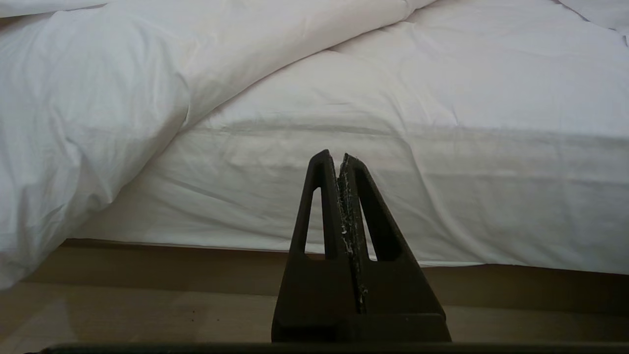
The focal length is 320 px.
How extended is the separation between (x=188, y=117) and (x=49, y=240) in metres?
0.238

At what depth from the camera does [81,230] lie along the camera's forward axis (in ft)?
1.597

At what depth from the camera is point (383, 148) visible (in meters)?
0.377

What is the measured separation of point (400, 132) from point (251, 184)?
0.202 metres

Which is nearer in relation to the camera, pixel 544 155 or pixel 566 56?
pixel 544 155

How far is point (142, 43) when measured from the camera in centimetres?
38.4

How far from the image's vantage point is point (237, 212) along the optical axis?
457 millimetres

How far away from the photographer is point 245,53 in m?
0.382

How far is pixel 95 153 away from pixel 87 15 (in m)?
0.196

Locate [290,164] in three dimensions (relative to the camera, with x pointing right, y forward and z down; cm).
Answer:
(-3.2, 39.9, -1.9)

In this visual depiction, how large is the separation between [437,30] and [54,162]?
570 millimetres

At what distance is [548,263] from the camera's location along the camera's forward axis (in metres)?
0.454

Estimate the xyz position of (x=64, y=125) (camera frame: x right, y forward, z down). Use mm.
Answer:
(-290, 362, -63)

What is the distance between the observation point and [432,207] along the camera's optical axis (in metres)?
0.404

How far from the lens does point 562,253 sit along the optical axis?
437 millimetres

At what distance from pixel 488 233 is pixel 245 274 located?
480 mm

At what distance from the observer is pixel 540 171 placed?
0.374 m

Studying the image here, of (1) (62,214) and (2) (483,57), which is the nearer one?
(1) (62,214)

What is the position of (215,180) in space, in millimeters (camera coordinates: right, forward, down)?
(-135, 428, 1)

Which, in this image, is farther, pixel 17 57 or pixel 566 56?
pixel 566 56

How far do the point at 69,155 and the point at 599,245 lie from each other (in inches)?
26.63
